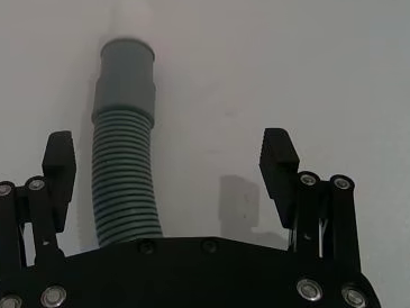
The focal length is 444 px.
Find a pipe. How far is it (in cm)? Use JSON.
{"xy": [126, 182], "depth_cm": 18.4}
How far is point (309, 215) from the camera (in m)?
0.138
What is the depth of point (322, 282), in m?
0.105
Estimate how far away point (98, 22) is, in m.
0.284
